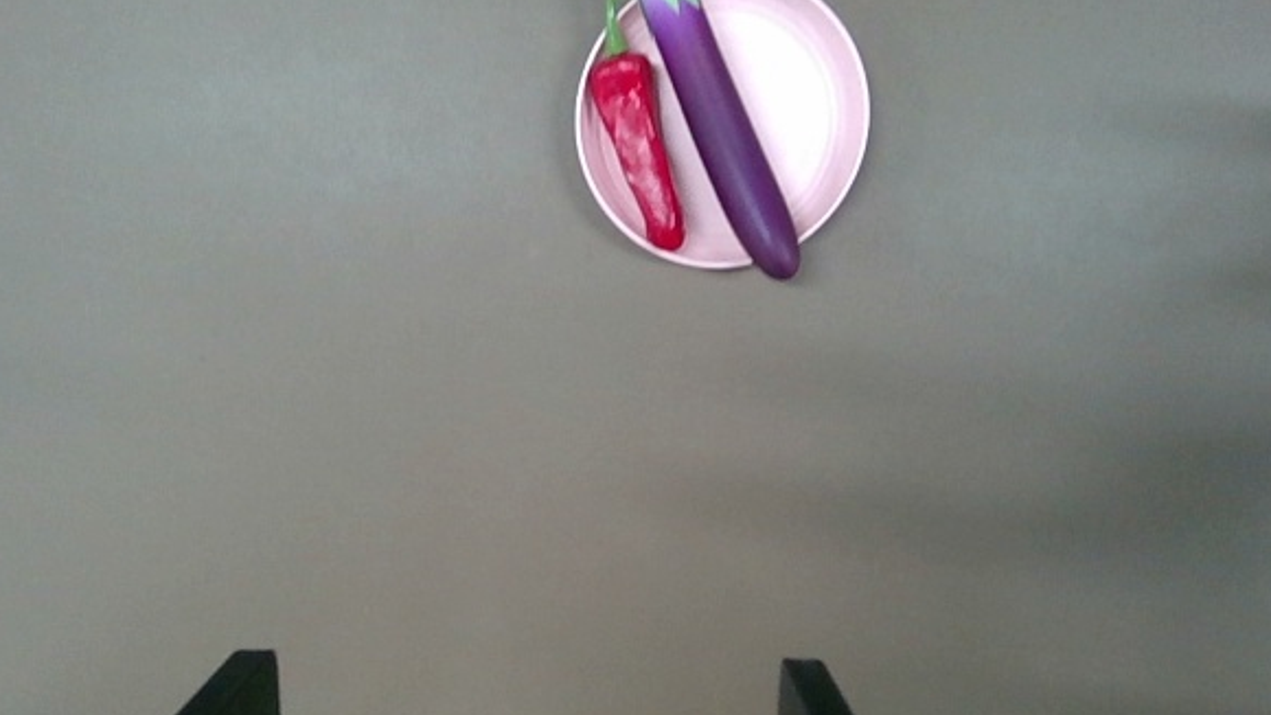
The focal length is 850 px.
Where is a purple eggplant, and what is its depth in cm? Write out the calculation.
Position in the image: (724, 137)
Endpoints: (680, 105), (733, 83)
Apparent span = sqrt((733 - 680)**2 + (105 - 83)**2) = 57 px
Actual span ~ 3.6 cm
Depth = focal length * actual span / apparent span = 850 * 3.6 / 57 = 53.7 cm
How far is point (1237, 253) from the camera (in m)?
0.598
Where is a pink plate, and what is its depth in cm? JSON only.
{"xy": [787, 49], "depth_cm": 58.3}
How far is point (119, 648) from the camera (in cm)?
69.5
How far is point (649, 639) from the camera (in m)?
0.671
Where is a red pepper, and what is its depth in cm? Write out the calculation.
Position in the image: (623, 75)
Endpoints: (607, 13), (655, 247)
Apparent span = sqrt((655 - 607)**2 + (247 - 13)**2) = 239 px
Actual span ~ 15.8 cm
Depth = focal length * actual span / apparent span = 850 * 15.8 / 239 = 56.2 cm
